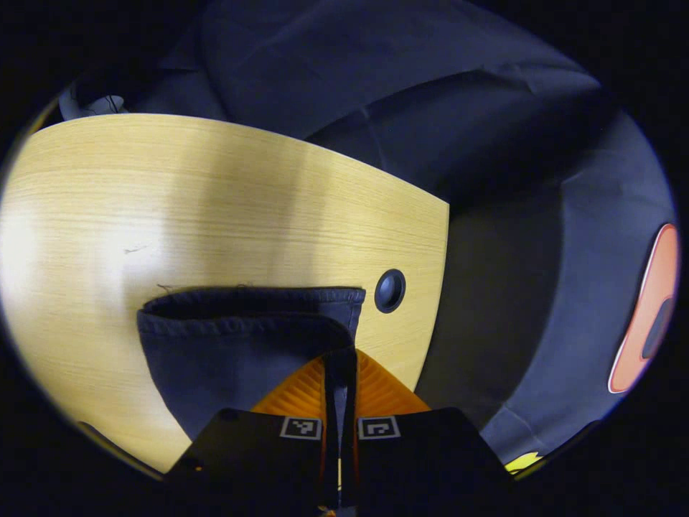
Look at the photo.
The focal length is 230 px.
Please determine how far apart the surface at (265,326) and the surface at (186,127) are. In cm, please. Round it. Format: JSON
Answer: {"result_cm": 19}
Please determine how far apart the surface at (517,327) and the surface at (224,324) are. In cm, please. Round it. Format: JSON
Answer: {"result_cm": 34}
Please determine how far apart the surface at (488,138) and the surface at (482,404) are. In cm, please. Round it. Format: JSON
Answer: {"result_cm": 51}
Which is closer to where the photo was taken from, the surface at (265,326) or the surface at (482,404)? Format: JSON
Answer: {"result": "surface at (265,326)"}
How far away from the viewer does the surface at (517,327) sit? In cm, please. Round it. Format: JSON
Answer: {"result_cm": 24}
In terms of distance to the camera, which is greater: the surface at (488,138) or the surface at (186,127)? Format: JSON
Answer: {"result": "surface at (488,138)"}
